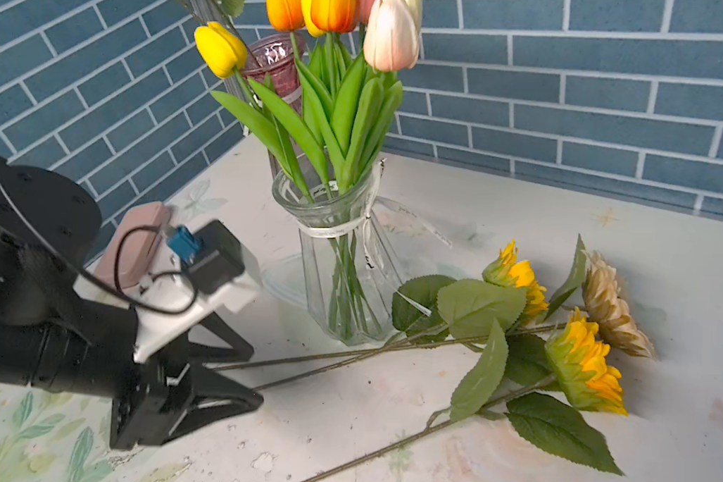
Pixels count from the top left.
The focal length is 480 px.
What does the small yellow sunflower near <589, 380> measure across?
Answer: approximately 37 millimetres
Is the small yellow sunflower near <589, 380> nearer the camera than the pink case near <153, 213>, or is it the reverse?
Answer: the small yellow sunflower
